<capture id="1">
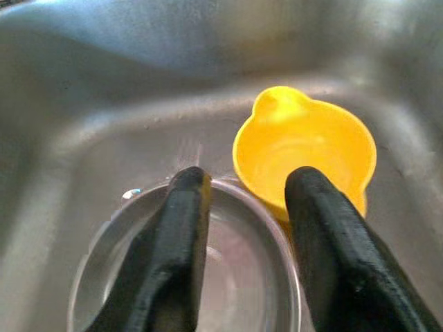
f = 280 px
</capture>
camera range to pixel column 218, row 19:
24 centimeters.
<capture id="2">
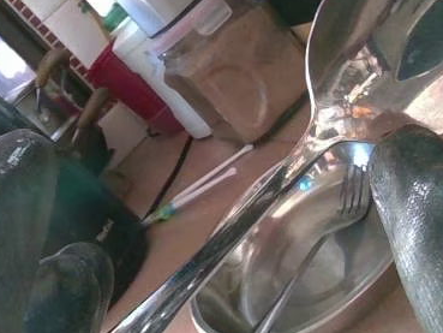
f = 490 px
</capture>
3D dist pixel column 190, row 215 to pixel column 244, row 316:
21 centimeters.
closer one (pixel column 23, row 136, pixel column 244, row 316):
Pixel column 23, row 136.
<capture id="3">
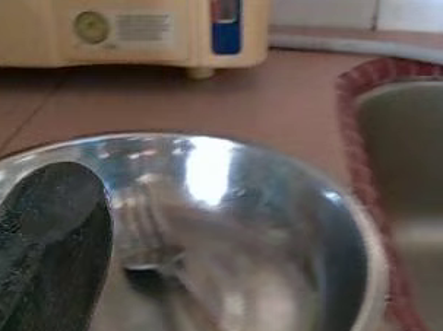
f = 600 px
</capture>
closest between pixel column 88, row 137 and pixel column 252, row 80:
Pixel column 88, row 137.
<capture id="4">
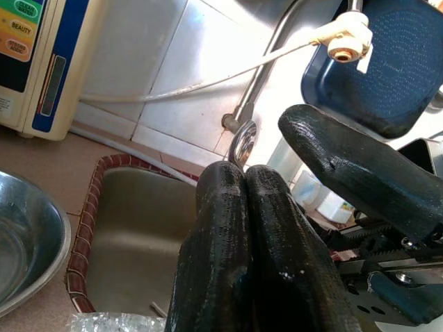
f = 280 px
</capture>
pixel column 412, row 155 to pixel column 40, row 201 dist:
27 centimeters.
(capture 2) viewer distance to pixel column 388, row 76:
11 centimeters.
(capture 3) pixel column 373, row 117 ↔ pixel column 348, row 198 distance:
22 centimeters.
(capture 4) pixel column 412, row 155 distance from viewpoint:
17 centimeters.
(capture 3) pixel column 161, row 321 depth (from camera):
21 centimeters.
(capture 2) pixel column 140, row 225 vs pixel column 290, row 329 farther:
Pixel column 140, row 225.
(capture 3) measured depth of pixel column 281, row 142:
33 centimeters.
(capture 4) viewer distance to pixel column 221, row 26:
50 centimeters.
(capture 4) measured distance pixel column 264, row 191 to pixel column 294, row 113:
5 centimeters.
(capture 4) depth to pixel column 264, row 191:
8 centimeters.
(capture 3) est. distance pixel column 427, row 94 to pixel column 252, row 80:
14 centimeters.
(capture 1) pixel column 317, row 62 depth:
28 centimeters.
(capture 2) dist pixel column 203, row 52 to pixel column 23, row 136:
39 centimeters.
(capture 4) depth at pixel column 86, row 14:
29 centimeters.
